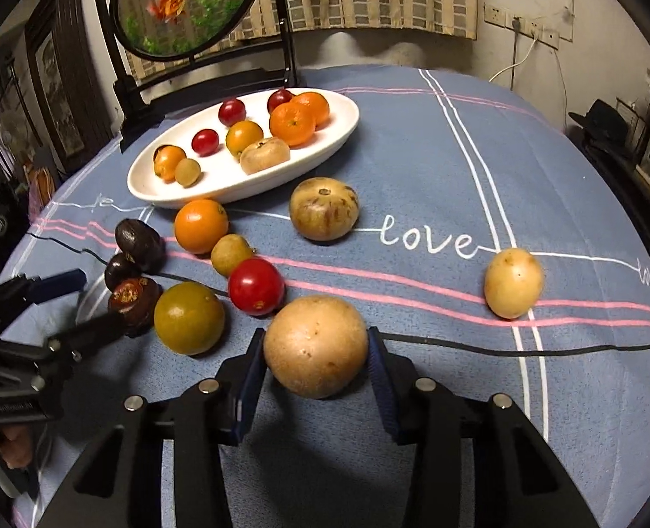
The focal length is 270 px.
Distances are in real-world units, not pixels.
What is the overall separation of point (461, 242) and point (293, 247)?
0.110 m

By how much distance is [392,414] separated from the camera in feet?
0.227

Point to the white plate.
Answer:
[348, 114]

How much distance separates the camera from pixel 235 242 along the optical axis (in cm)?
15.4

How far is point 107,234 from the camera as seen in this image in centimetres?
21.1

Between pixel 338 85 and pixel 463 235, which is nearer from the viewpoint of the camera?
pixel 463 235

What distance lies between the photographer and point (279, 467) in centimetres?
9.3

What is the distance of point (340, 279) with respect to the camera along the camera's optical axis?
0.153 meters

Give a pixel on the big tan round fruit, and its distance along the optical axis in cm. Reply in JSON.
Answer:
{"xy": [316, 346], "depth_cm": 9.5}

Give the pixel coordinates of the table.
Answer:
(540,157)

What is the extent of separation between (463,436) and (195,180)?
0.267m

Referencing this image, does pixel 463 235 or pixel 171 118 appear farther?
pixel 171 118

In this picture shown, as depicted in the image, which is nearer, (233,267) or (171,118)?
(233,267)

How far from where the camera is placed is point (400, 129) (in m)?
0.248

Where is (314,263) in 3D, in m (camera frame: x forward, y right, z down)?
(0.163, -0.006, 0.000)

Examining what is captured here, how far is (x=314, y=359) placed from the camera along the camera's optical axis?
93 millimetres

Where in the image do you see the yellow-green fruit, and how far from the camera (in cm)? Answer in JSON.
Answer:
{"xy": [189, 318], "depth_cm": 11.5}

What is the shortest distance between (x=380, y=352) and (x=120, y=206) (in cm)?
31.6

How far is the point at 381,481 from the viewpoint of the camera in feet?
0.279

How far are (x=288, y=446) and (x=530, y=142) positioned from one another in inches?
14.33

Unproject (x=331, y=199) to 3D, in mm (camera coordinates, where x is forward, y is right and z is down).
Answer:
(158, 4, -39)
